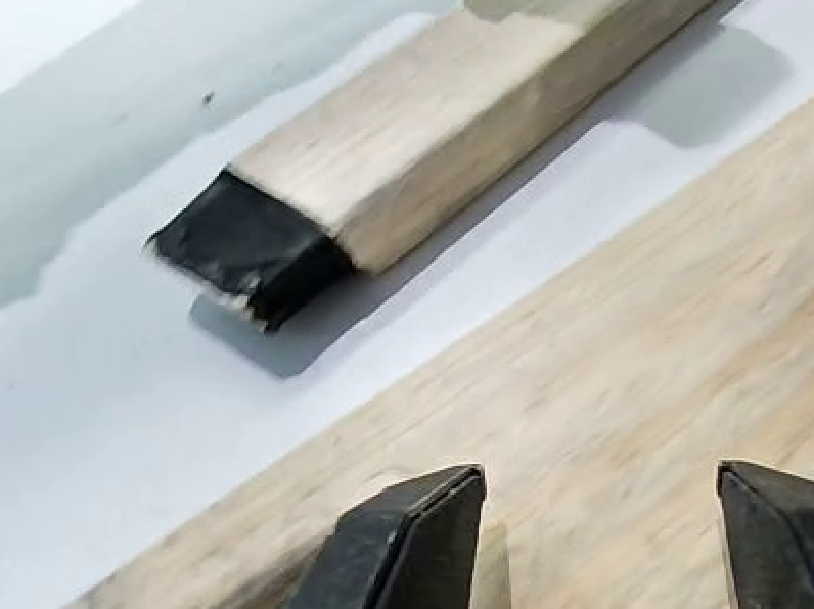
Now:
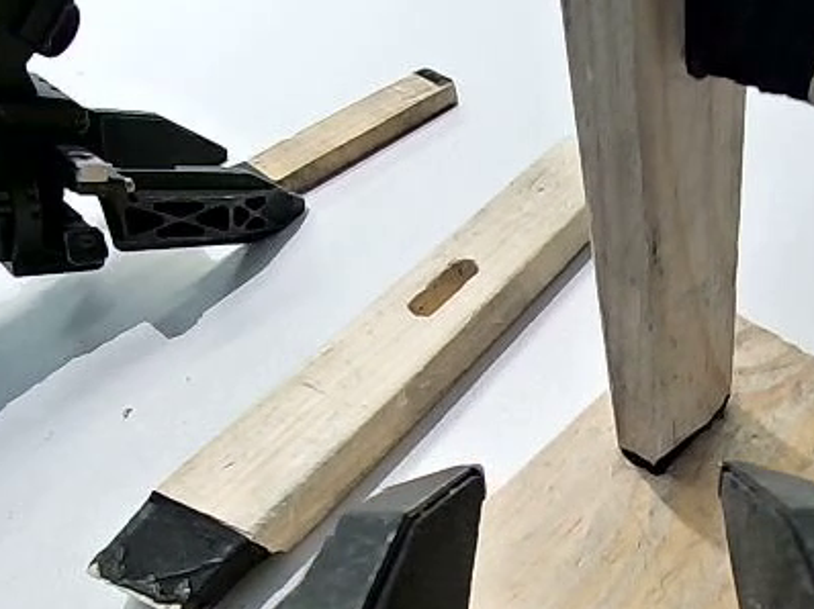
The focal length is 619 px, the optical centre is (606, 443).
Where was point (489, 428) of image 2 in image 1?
[640, 150]
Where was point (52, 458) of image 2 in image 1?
[123, 143]
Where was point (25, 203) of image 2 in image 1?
out of view
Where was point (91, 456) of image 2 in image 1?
[165, 144]
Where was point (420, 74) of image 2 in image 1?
out of view
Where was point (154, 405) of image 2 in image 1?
[237, 94]
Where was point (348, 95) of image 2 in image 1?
out of view
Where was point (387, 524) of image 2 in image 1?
on the gripper
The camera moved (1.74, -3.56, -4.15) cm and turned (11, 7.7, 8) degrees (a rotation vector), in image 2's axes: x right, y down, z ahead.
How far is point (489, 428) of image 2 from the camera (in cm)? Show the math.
In image 1: (640, 150)
Lens distortion: small
Without the rotation = (640, 150) rotated by (-11, -7.7, -8) degrees = (527, 287)
Disparity in y = 287 − 428 = -141 px
Pixels from centre = 287 − 443 = -156 px
Depth = (focal length × move down − pixels from centre × move ahead) ÷ disparity = (619 × (-3.56) − (-156) × (-4.15)) ÷ (-141) = (-2203.64 − 647.4) ÷ (-141) = -2851.04 ÷ (-141) = 20.2 cm
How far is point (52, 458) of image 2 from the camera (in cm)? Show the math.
In image 1: (123, 143)
Lens distortion: small
Without the rotation = (123, 143) rotated by (-11, -7.7, -8) degrees = (-21, 329)
Disparity in y = 329 − 458 = -129 px
Pixels from centre = 329 − 443 = -114 px
Depth = (focal length × move down − pixels from centre × move ahead) ÷ disparity = (619 × (-3.56) − (-114) × (-4.15)) ÷ (-129) = (-2203.64 − 473.1) ÷ (-129) = -2676.74 ÷ (-129) = 20.7 cm
